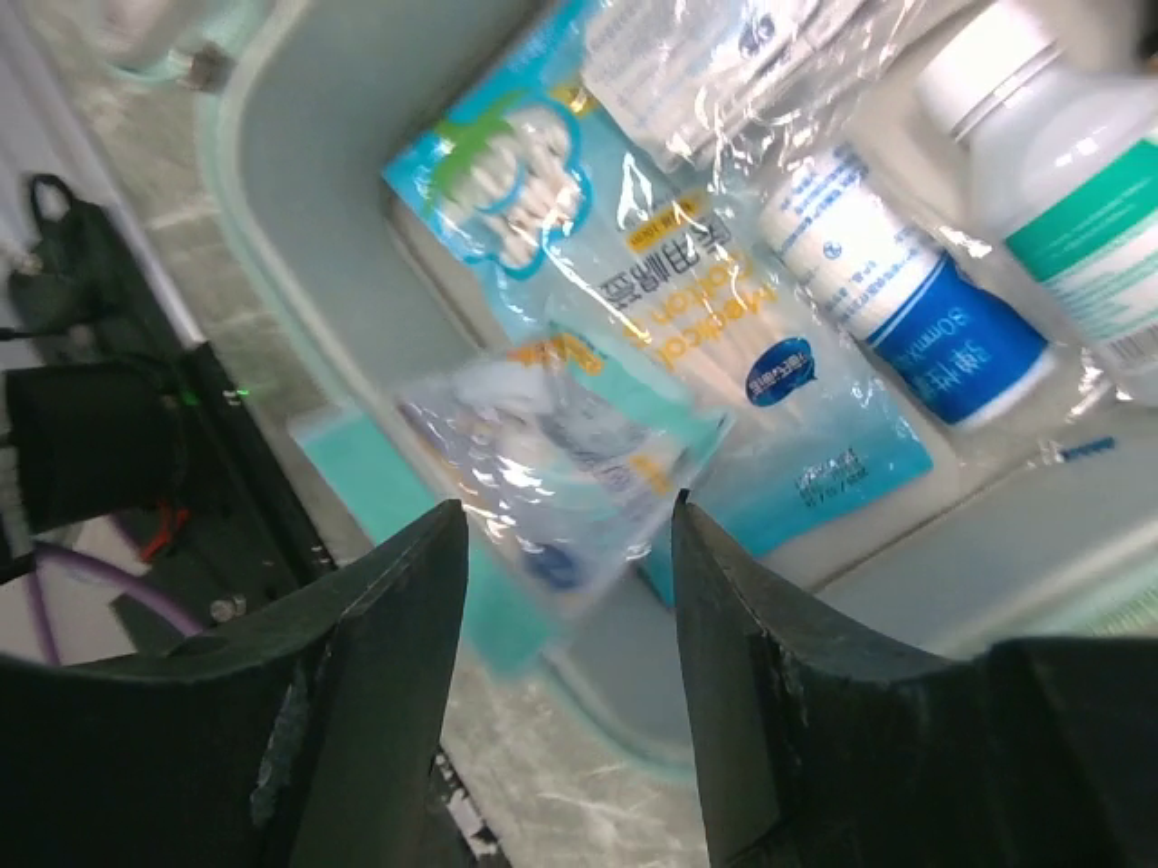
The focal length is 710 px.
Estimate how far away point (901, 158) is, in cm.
19.1
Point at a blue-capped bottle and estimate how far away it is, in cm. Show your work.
Location: (967, 353)
Edge pixels: (786, 181), (1014, 404)
Size in the image = √((1014 − 786)² + (404 − 181)²) = 319 px
Real size ≈ 8.1 cm
Depth = focal length × real size ÷ size in the image = 710 × 8.1 ÷ 319 = 18.0 cm
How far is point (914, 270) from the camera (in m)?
0.179
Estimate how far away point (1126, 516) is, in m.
0.143
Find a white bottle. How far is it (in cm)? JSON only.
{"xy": [1059, 140], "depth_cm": 15.6}
